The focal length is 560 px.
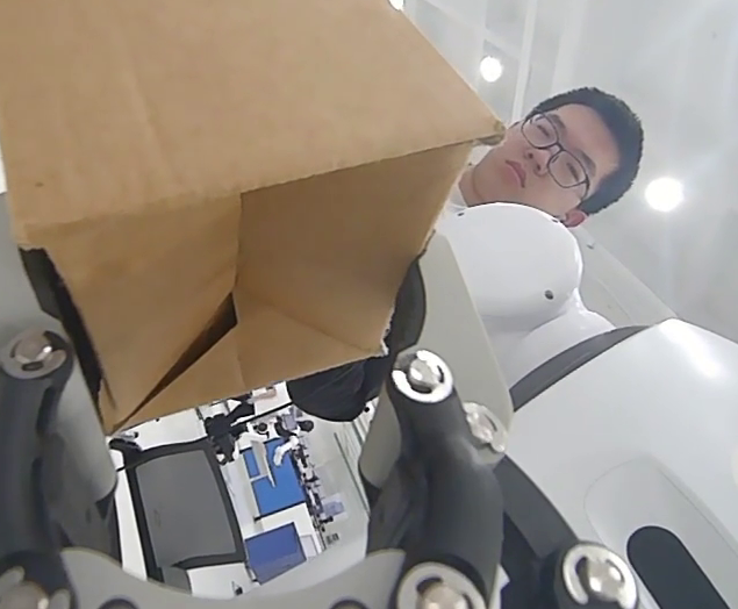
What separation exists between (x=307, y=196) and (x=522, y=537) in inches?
2.27

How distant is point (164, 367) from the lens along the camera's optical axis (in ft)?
0.370

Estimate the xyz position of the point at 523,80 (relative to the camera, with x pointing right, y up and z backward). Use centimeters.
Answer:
(133.1, 192.5, -495.7)

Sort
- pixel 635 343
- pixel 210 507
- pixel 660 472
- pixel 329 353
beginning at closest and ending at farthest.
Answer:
pixel 329 353, pixel 660 472, pixel 635 343, pixel 210 507

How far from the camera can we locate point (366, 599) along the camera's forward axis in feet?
0.211

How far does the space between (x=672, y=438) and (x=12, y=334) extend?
11.99 inches

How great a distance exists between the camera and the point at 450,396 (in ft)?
0.290

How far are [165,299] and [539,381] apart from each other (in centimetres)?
31.6

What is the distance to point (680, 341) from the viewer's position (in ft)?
1.236

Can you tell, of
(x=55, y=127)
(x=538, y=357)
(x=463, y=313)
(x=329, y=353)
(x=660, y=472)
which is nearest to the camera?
(x=55, y=127)

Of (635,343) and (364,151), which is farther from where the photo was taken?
(635,343)

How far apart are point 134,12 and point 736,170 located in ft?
14.798

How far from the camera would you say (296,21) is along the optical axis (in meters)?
0.096

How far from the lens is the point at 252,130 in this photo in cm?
8.1

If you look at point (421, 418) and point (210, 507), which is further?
point (210, 507)

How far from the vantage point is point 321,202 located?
0.092 meters

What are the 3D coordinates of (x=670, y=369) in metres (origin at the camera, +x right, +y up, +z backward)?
(0.163, -0.034, -0.347)

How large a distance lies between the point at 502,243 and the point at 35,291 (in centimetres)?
39.6

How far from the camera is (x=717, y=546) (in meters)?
0.274

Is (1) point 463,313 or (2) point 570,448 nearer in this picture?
(1) point 463,313

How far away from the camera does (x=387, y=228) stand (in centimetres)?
10.3

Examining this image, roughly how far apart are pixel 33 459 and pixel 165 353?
0.138 ft

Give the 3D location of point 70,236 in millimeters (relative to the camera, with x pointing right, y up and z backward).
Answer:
(-40, 9, -68)
